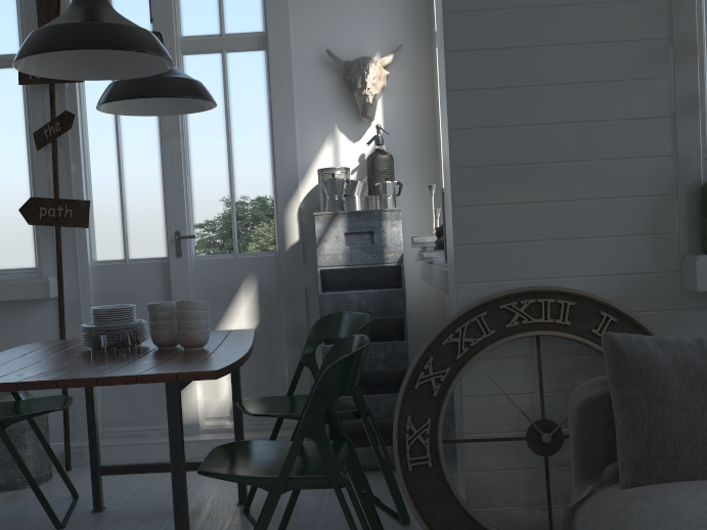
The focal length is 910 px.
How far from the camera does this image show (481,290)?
11.6ft

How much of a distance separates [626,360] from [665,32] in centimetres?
134

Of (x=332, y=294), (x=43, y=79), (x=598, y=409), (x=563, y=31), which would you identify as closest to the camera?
(x=598, y=409)

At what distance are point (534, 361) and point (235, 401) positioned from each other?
1.79 m

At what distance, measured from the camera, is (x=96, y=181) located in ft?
19.5

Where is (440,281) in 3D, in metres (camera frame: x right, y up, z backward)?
(0.41, -0.08, -4.26)

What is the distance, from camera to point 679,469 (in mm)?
2833

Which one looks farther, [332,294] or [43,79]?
[43,79]

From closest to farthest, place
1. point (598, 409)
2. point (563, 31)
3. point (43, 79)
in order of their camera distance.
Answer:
point (598, 409)
point (563, 31)
point (43, 79)

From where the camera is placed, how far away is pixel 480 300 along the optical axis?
3.46m

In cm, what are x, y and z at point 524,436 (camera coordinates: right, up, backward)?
(67, -67, -354)

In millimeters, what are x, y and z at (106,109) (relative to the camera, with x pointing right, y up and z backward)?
(-1374, 863, -5062)

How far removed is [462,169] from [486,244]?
11.9 inches

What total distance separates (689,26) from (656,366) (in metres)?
1.38

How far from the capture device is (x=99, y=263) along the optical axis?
5.93 meters

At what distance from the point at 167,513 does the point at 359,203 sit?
209 cm

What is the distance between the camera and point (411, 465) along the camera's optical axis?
3.39 metres

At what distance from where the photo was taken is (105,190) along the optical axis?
5931mm

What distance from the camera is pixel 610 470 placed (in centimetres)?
298

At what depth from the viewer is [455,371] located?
11.3ft

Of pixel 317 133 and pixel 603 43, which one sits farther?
pixel 317 133

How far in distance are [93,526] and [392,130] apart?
3.00 metres

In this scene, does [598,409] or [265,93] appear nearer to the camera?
[598,409]
